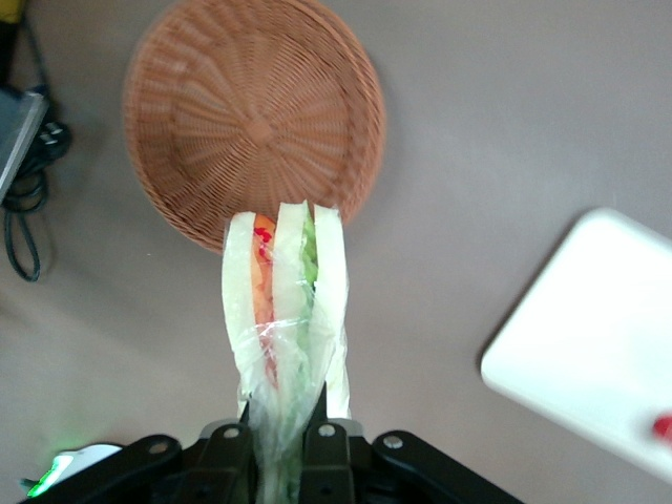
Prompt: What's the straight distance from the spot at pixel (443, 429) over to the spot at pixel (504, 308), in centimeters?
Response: Approximately 20.6 centimeters.

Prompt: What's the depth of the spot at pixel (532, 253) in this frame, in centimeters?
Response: Approximately 51.4 centimeters.

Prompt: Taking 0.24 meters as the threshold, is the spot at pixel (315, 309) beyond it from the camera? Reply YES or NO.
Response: NO.

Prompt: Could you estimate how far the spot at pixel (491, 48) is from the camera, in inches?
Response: Approximately 17.9 inches.

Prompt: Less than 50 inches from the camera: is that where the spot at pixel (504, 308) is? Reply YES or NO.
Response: YES.

